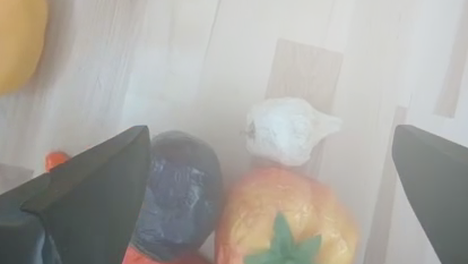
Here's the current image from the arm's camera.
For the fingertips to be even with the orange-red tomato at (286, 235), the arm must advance 4.6 centimetres.
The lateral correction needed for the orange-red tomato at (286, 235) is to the right.
